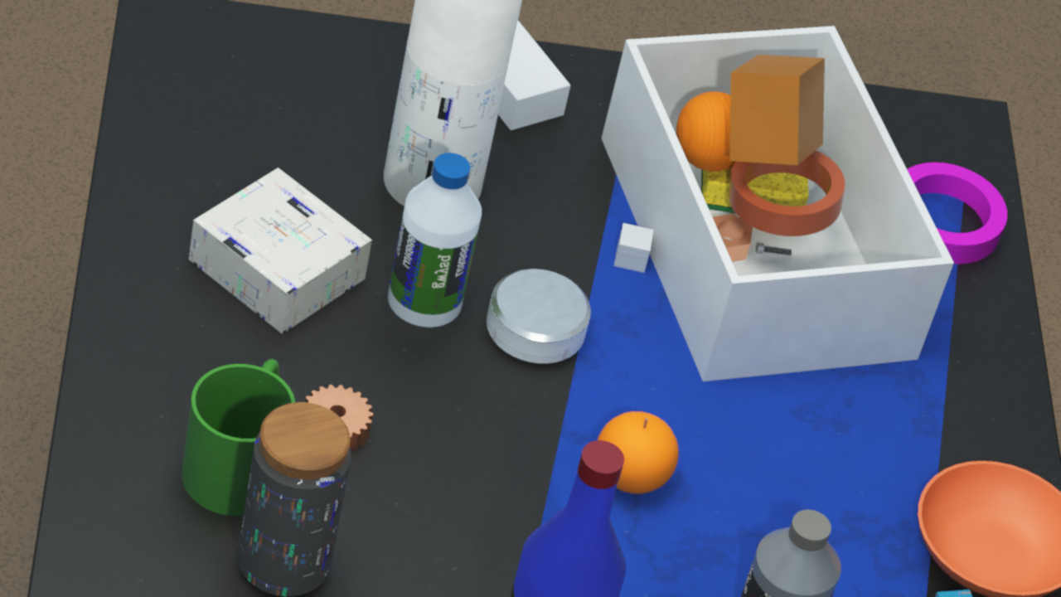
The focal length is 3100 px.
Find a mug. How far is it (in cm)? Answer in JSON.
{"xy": [228, 432], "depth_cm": 248.2}
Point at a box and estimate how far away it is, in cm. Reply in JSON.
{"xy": [279, 249], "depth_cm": 258.0}
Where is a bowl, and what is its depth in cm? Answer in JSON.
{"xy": [994, 528], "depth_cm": 255.6}
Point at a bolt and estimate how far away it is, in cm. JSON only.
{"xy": [772, 249], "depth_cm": 273.7}
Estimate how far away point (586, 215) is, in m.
2.742
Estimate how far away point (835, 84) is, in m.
2.783
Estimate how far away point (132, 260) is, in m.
2.612
